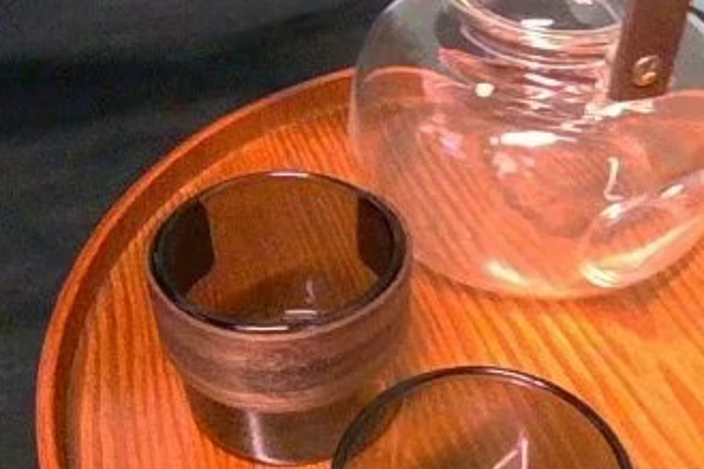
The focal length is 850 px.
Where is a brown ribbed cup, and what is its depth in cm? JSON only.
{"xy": [279, 270], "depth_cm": 27.5}
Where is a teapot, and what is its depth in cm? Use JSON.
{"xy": [544, 118], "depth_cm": 26.0}
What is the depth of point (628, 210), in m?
0.26
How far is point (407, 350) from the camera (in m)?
0.28
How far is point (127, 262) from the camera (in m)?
0.30
